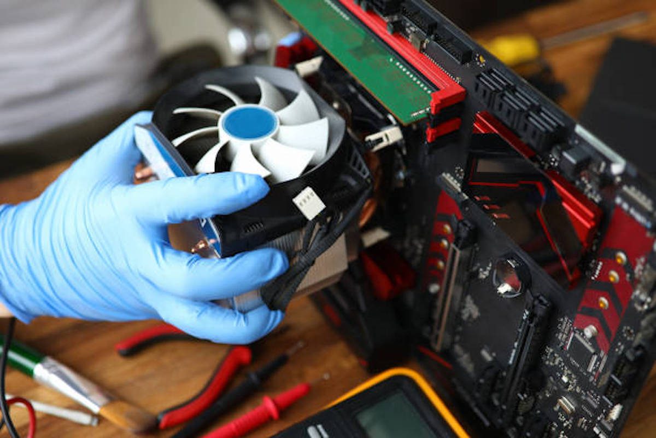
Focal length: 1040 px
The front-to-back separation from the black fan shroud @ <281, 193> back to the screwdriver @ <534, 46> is 29cm.
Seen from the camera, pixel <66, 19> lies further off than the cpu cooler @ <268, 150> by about 33cm.
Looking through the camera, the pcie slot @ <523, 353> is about 58cm away.
